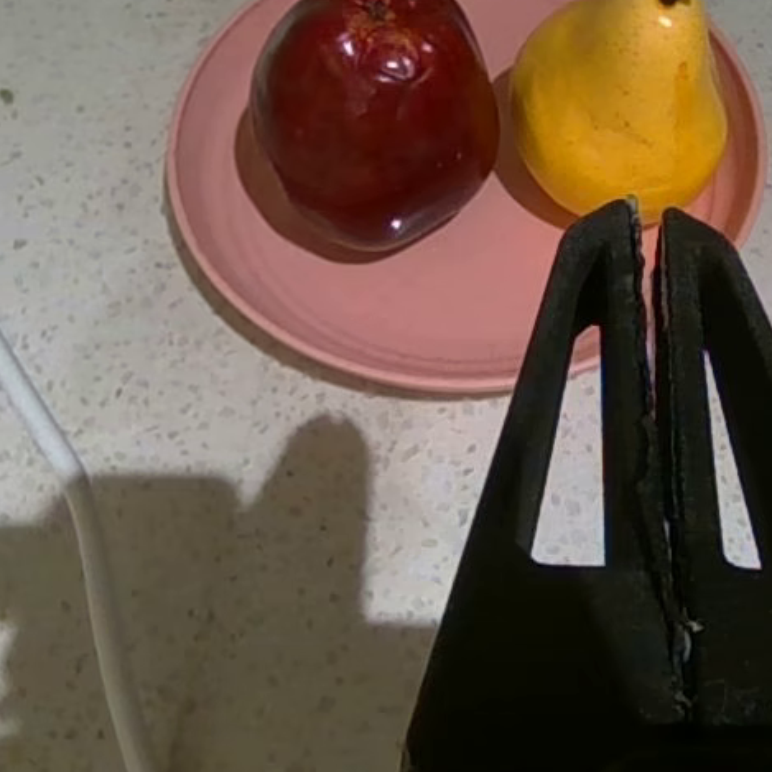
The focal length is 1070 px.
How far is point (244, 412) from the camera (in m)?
0.32
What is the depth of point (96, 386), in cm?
32.3
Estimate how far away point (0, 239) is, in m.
0.35
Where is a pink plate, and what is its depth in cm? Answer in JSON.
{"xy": [413, 316], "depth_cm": 33.5}
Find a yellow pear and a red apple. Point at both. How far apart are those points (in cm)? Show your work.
Yellow pear: at (618, 107), depth ≈ 31.4 cm
Red apple: at (369, 86), depth ≈ 28.9 cm
Offset across the image ≈ 6.9 cm
Depth offset = 31.4 − 28.9 = 2.5 cm
Distance = √(offset across the image² + depth offset²) = √(6.9² + 2.5²) = 7.3 cm
